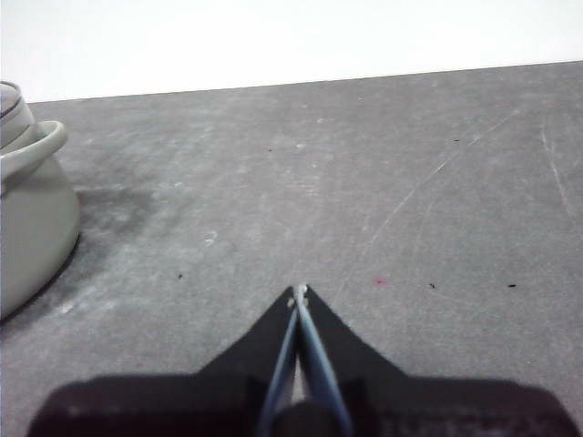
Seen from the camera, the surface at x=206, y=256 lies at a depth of 35.4 centimeters.
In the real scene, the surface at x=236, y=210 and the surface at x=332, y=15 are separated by 45.6 centimeters, point to point.
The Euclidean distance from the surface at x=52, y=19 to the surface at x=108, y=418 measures 91.8 centimeters.
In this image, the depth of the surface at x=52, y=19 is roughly 76.0 centimeters.
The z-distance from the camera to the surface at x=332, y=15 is 69.6 centimeters.
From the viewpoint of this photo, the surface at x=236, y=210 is 41.0 centimeters away.
